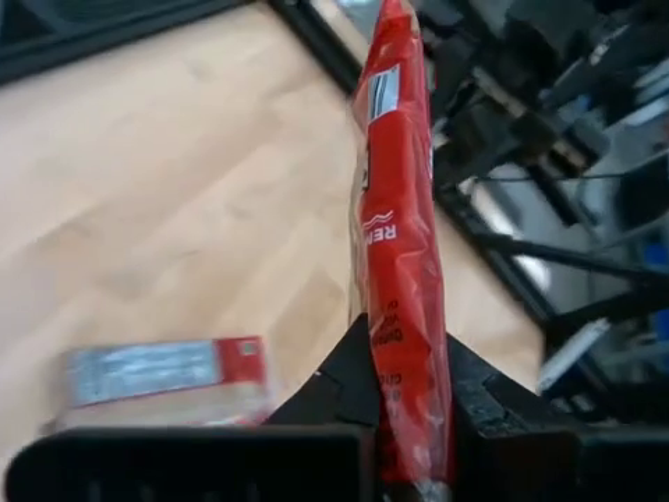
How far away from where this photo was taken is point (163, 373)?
34.7cm

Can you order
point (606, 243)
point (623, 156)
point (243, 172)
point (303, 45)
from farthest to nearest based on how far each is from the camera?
point (623, 156), point (606, 243), point (303, 45), point (243, 172)

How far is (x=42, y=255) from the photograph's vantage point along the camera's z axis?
1.103 ft

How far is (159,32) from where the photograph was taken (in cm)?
49.3

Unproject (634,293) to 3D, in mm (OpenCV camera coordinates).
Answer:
(474, 67, 691)

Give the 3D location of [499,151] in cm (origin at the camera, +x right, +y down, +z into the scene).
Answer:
(13.1, -7.9, 35.4)

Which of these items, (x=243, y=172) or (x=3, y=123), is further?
(x=243, y=172)

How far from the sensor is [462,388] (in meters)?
0.068

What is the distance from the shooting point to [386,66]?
0.101 meters

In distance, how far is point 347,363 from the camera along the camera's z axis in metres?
0.076

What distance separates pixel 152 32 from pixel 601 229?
4.191 m

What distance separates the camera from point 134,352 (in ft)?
1.117

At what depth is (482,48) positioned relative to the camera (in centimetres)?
34.5

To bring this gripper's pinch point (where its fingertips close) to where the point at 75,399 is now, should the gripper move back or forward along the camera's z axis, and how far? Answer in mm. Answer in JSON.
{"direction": "forward", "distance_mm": 195}

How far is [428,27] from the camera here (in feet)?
1.130

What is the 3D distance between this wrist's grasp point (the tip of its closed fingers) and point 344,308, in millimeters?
406

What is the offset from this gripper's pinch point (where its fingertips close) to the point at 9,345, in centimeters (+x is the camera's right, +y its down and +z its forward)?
(-22.8, 4.2, 19.3)

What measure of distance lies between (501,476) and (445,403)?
0.019 metres

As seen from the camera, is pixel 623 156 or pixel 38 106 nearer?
pixel 38 106

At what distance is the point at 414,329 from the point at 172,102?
465mm

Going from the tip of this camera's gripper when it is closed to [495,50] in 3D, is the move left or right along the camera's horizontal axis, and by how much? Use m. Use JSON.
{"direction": "right", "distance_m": 0.111}

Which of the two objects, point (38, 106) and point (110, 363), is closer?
point (110, 363)

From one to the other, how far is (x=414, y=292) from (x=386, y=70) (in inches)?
2.07

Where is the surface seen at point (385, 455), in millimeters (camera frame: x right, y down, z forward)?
(7, 30, 66)

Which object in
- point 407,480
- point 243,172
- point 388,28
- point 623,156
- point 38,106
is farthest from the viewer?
point 623,156

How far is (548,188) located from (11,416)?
40.15 inches

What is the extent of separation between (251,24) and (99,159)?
32.0 cm
